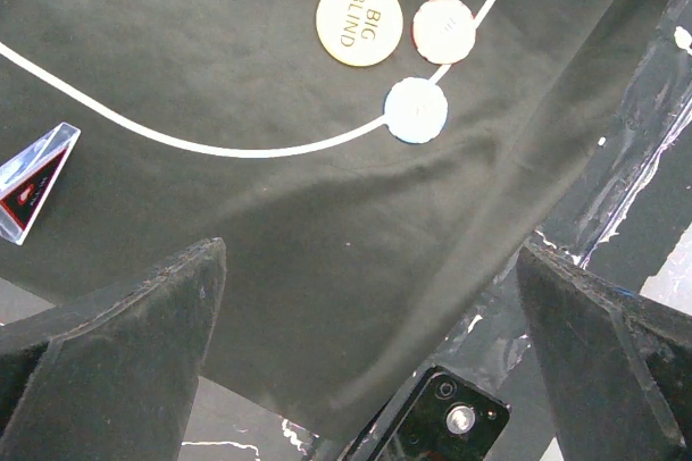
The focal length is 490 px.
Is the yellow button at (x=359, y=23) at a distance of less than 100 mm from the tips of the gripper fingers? no
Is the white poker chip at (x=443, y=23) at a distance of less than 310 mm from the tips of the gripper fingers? yes
